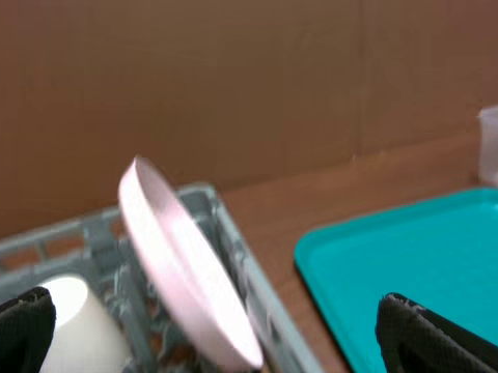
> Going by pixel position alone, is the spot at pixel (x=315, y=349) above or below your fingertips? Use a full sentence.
The spot at pixel (x=315, y=349) appears below the fingertips in the image.
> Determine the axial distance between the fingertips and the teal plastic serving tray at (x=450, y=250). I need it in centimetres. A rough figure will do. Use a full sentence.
Measured along the approach axis, the fingertips are short of the teal plastic serving tray by 24 cm.
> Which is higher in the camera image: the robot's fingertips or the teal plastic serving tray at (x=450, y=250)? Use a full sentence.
The teal plastic serving tray at (x=450, y=250) is higher in the camera image.
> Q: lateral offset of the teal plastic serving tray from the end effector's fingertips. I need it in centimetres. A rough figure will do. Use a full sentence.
To line the gripper up with the teal plastic serving tray, it needs to move 26 cm right.
